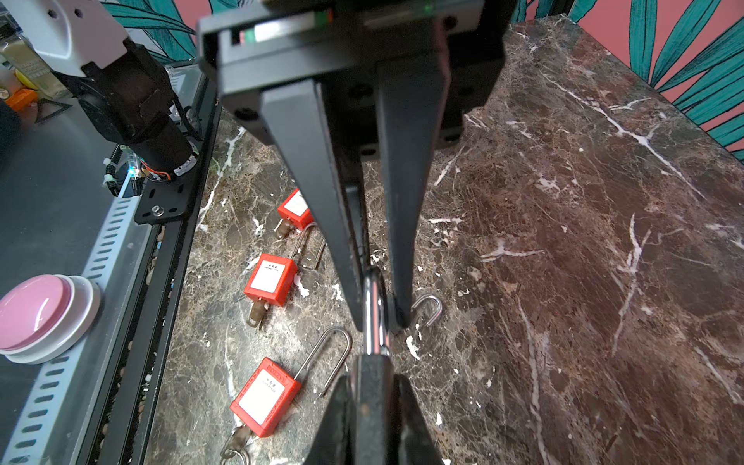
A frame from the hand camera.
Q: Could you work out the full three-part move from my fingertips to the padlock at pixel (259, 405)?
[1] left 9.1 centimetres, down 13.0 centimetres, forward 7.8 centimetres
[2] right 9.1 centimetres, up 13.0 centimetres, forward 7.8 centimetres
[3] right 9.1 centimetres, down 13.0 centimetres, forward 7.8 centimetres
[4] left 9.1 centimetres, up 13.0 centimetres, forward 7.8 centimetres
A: 1
